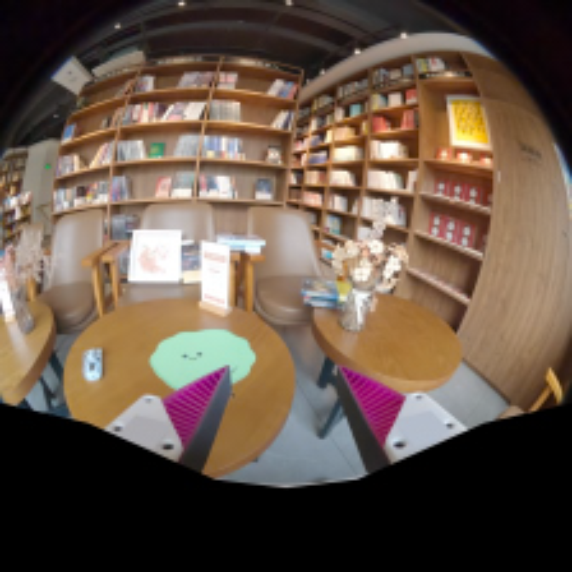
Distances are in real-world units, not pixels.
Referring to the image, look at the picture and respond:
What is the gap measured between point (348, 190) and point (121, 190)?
2.949 metres

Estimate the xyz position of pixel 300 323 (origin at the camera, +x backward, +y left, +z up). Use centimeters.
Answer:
(-101.4, -6.3, -17.3)

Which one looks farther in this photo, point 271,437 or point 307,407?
point 307,407

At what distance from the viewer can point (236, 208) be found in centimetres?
227.6

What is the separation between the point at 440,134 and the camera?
153.1 centimetres

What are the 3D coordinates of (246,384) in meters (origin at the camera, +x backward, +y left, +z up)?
(-0.430, 0.083, -0.207)

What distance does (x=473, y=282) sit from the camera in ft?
5.141

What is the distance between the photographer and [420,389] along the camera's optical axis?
0.476 m

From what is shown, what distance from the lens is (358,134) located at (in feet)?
8.534

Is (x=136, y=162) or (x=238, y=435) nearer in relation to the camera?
(x=238, y=435)

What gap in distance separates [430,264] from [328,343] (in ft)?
6.630

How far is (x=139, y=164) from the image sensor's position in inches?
63.08

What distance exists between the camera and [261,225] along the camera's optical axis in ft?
4.291

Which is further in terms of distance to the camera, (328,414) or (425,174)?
(425,174)

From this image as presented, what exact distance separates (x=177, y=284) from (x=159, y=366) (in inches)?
27.50

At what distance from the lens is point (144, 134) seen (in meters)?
1.489

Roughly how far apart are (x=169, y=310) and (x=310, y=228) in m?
1.086

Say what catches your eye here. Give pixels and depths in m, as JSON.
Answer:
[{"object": "green mat", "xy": [200, 356], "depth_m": 0.481}, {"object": "upright display board", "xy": [159, 256], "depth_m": 1.045}]
